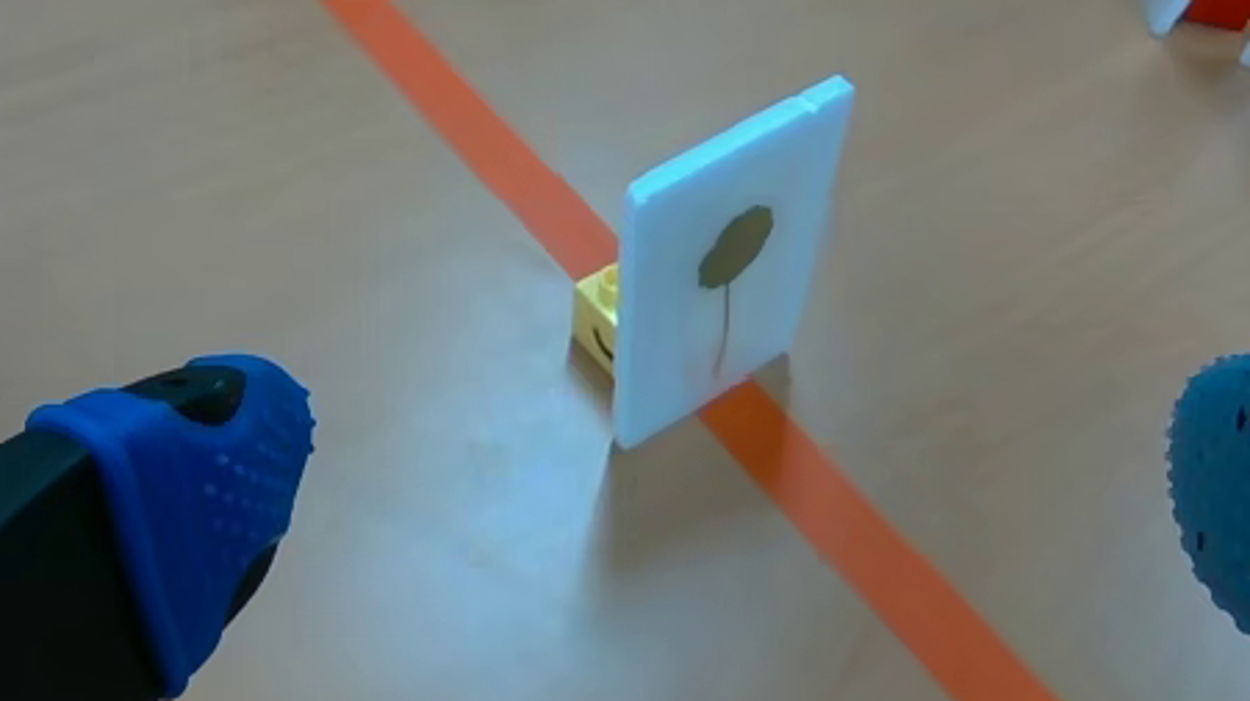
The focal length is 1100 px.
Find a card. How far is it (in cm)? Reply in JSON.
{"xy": [733, 261], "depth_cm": 22.9}
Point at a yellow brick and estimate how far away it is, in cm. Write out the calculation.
Position in the image: (594, 320)
Edge pixels: (593, 357), (598, 269)
Apparent size = √((598 - 593)² + (357 - 269)²) = 88 px
True size ≈ 2.2 cm
Depth = focal length × true size / apparent size = 1100 × 2.2 / 88 = 27.5 cm
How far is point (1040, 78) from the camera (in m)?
0.363
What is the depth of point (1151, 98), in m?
0.365
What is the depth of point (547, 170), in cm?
31.1
